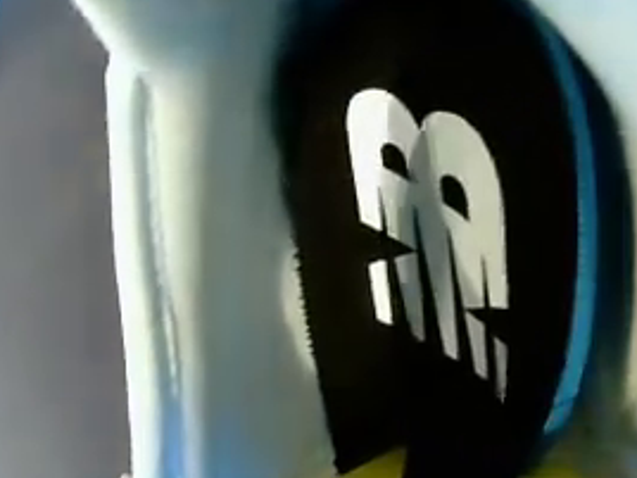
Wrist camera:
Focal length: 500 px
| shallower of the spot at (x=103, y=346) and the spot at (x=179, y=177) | The spot at (x=179, y=177). |
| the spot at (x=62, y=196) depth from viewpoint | 22 centimeters. |
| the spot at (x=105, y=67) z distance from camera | 21 centimeters. |
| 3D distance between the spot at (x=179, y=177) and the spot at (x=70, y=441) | 21 centimeters. |
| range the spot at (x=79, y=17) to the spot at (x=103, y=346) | 17 centimeters. |
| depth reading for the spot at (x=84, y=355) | 20 centimeters. |
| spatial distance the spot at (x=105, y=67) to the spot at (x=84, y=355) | 13 centimeters. |
